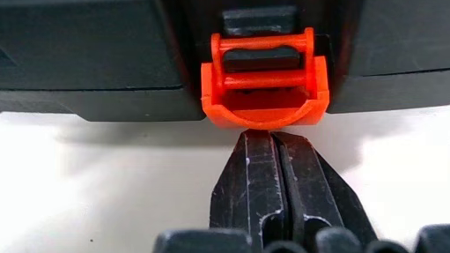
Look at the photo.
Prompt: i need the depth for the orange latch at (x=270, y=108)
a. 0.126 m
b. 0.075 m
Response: b.

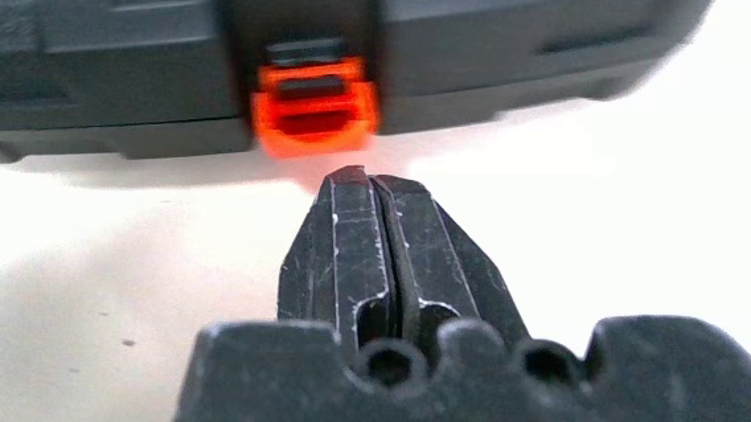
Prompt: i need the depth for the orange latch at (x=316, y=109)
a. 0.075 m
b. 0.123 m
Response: b.

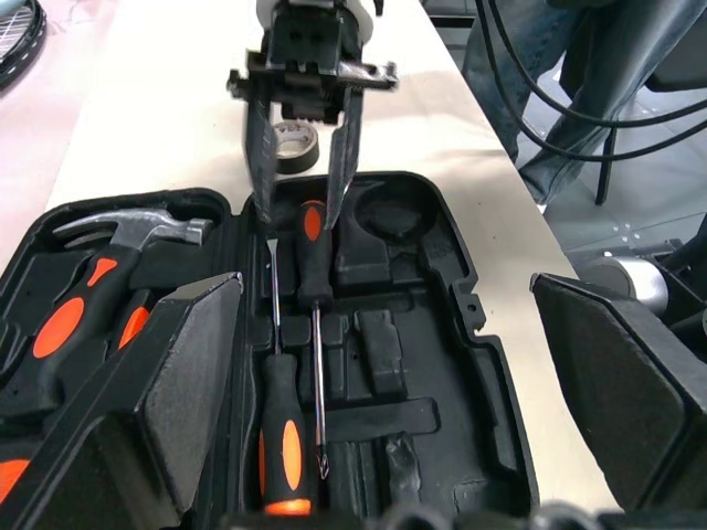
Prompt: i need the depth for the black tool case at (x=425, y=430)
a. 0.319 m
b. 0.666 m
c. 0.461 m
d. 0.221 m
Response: d.

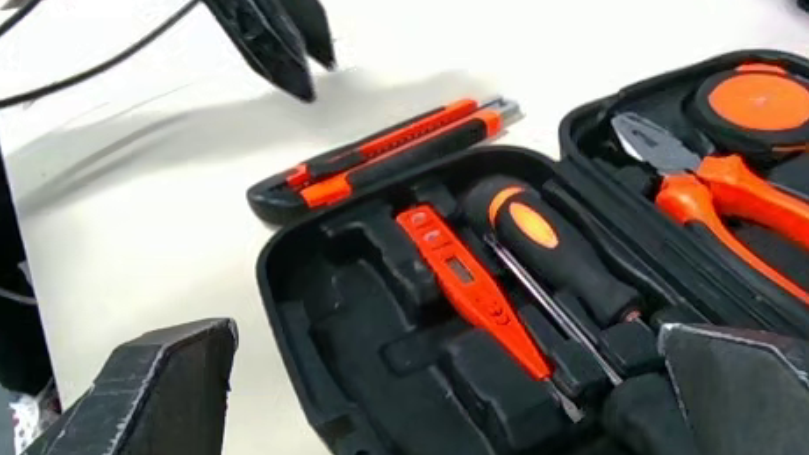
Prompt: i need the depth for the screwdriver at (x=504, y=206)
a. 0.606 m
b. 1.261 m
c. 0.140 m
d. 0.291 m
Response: d.

